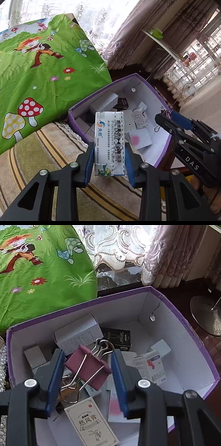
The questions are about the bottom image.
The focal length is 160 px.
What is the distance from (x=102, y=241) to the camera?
87.4 centimetres

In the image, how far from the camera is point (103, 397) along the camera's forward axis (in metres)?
0.299

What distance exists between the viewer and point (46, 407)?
2.72 inches

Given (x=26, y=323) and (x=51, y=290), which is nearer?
(x=26, y=323)

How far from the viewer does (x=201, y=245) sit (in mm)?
950

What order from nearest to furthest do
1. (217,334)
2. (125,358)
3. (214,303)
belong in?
(125,358)
(217,334)
(214,303)

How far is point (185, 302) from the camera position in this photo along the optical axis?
1216 mm

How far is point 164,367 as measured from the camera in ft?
1.164

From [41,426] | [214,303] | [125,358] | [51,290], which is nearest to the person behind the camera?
[41,426]

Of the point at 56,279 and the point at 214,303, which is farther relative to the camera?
the point at 214,303

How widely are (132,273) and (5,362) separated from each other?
1118mm

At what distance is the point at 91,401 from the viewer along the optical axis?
0.249 metres

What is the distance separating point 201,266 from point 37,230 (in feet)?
4.388

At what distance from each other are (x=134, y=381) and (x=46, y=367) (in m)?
0.053

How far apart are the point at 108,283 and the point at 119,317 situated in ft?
2.604

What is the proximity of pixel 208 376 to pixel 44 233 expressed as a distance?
0.567 meters

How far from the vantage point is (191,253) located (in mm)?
952

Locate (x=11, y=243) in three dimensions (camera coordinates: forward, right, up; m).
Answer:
(0.399, -0.329, 0.303)

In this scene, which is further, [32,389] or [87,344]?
[87,344]

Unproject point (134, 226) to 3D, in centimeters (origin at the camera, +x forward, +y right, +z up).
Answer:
(81.1, 17.2, 65.2)

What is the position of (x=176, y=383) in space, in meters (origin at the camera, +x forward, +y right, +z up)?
(0.336, 0.152, -0.114)

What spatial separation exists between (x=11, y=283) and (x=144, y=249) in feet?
3.299

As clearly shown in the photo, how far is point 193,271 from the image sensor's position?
1.190m
